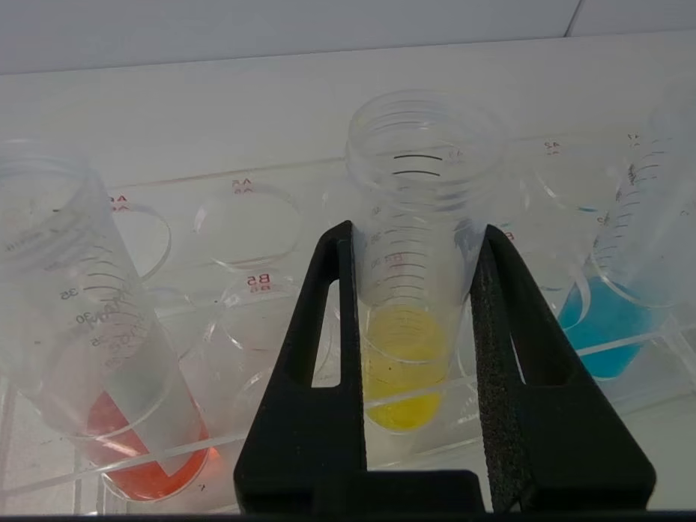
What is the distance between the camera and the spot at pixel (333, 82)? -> Roughly 31.6 centimeters.
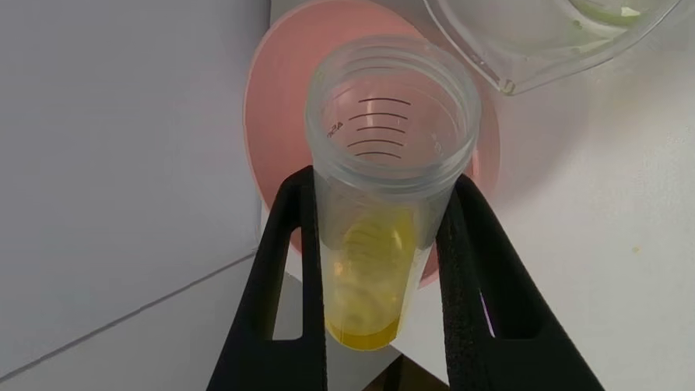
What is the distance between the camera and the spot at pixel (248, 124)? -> Roughly 29.2 centimeters.
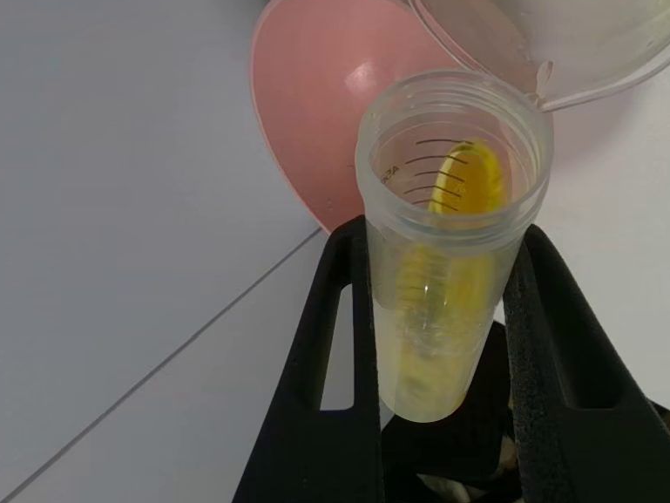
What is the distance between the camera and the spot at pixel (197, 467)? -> Roughly 46.1 centimeters.
